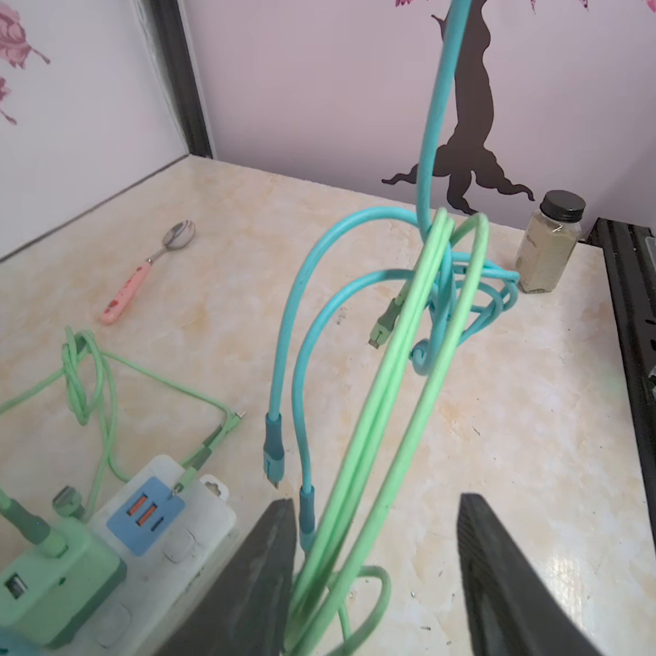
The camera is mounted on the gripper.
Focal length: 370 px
Euclidean distance to the power strip seen at (162, 590) from fingertips (cm): 19
lateral move to align with the mint green plug seen at (43, 596) (cm; use signs: + is right): -15
the mint green plug seen at (43, 596) axial distance ahead of gripper (cm): 3
